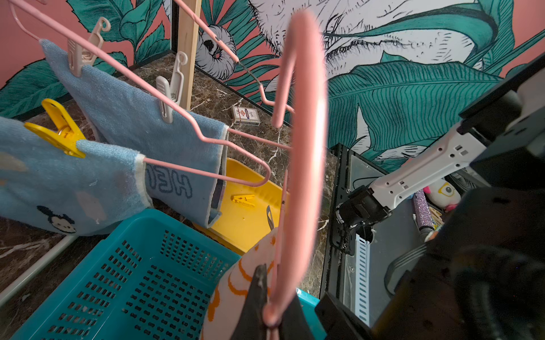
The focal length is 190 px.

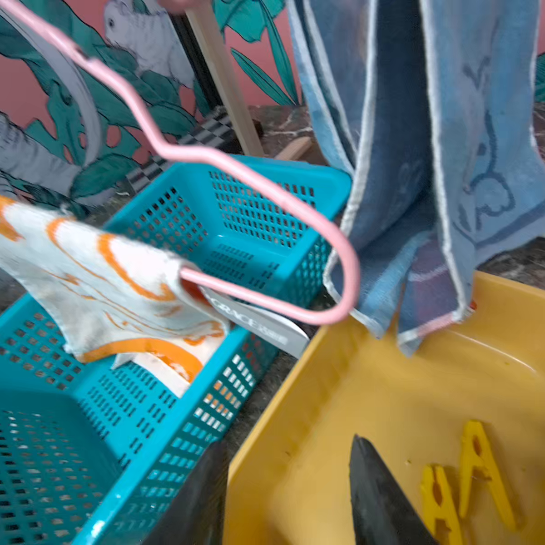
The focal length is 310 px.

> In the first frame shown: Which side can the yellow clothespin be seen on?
left
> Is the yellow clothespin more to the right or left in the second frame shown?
right
